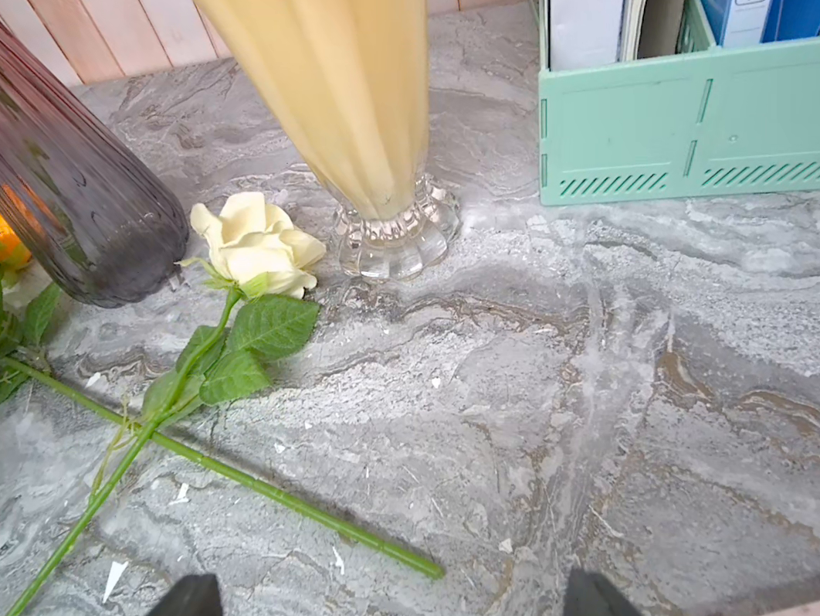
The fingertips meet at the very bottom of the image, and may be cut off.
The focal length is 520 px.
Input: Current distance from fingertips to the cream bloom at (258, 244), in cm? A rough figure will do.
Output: 25 cm
